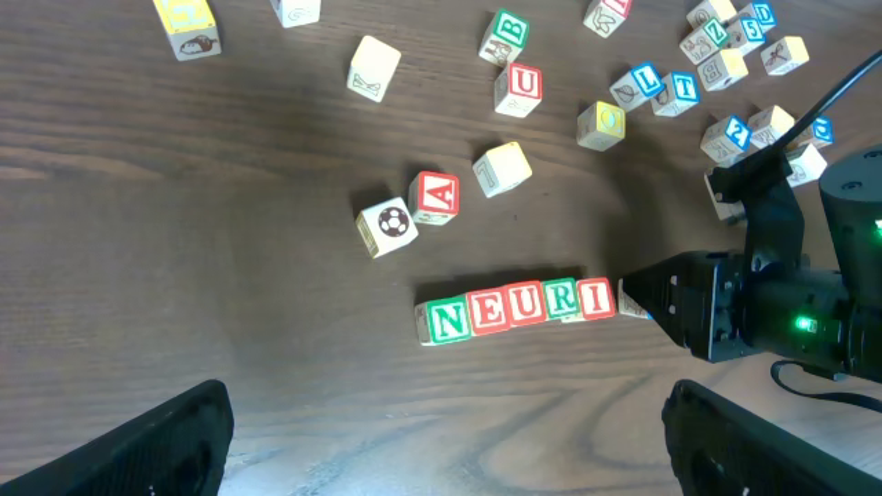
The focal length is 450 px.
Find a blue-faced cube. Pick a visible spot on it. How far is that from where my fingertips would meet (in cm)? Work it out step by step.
Where the fingertips would meet: pixel (440, 407), depth: about 9.5 cm
Blue-faced cube: pixel (678, 98), depth: about 42.4 cm
Ahead = object depth - fingertip depth = 42.4 - 9.5 = 32.9 cm
Right of the fingertips: about 22.4 cm
Down from the fingertips: about -17.7 cm
Distance = sqrt(ahead^2 + right^2 + down^2) = sqrt(32.9^2 + 22.4^2 + (-17.7)^2) = 43.6 cm
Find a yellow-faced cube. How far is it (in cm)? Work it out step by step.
Position in the image: (601, 119)
Opposite edges: (601, 102), (601, 150)
Apparent span = 150 - 102 = 48 px
Physical span: about 4.3 cm
Distance = focal length * physical span / apparent span = 450 * 4.3 / 48 = 40.3 cm
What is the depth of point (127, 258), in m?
0.27
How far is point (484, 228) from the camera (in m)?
0.36
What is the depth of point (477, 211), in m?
0.36
